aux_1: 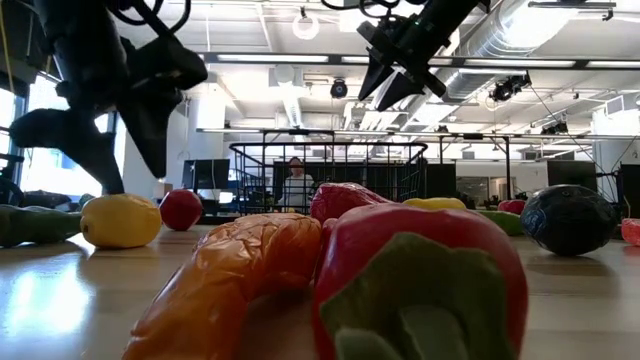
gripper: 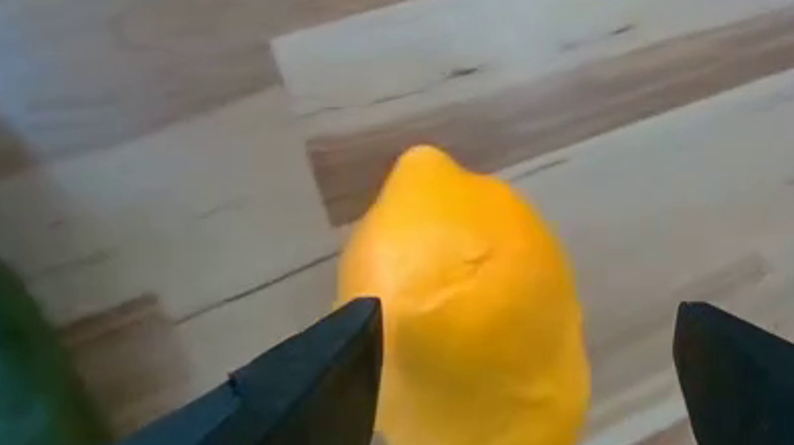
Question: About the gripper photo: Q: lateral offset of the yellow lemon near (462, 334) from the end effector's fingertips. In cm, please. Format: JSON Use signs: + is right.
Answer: {"right_cm": -1.4}

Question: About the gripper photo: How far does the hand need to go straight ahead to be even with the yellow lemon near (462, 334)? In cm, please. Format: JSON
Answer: {"value_cm": 0.9}

